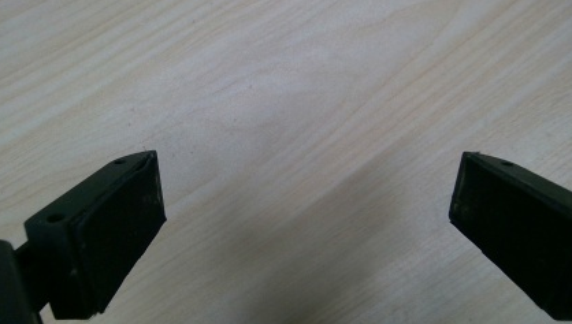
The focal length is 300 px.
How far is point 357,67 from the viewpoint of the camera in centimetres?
13.5

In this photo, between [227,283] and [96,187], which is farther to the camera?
[227,283]

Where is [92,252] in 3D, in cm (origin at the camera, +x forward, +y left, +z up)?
(6.1, 4.0, -1.9)

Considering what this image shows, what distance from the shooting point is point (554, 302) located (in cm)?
6.5

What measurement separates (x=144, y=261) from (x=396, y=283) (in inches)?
4.36

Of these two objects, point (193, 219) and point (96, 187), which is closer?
point (96, 187)

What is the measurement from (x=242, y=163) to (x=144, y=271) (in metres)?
0.064

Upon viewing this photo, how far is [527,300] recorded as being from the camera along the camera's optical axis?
0.411ft

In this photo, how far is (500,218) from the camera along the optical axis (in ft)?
0.248

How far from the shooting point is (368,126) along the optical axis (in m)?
0.134

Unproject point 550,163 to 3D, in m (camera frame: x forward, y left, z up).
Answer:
(0.131, -0.117, -0.001)

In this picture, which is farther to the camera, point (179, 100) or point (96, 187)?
point (179, 100)

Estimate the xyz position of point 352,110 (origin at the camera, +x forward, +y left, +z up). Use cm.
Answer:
(13.4, -3.0, 2.3)

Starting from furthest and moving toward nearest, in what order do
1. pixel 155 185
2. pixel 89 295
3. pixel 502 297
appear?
pixel 502 297, pixel 155 185, pixel 89 295

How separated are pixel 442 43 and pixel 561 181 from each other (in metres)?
0.080

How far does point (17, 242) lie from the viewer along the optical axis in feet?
0.431

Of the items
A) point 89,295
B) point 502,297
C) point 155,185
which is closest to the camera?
point 89,295

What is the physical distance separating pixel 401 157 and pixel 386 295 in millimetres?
60

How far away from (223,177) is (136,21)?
8.4 centimetres

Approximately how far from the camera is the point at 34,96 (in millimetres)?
137

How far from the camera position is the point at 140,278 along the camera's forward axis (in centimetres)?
13.0

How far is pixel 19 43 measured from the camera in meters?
0.138

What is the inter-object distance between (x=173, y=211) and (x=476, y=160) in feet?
0.384
